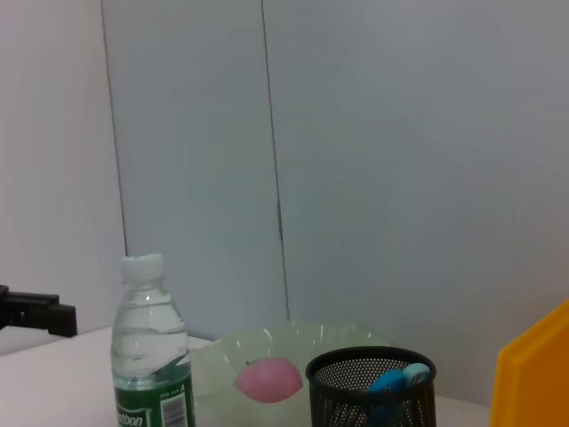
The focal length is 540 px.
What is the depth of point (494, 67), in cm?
47.5
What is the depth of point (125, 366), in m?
0.408
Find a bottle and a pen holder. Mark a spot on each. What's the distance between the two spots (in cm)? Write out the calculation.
Bottle: at (148, 349), depth ~ 40.8 cm
Pen holder: at (340, 375), depth ~ 38.1 cm
Offset across the image ~ 14.3 cm
Depth offset = 40.8 - 38.1 = 2.7 cm
Total distance = sqrt(offset across the image**2 + depth offset**2) = sqrt(14.3**2 + 2.7**2) = 14.6 cm
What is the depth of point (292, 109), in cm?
63.6
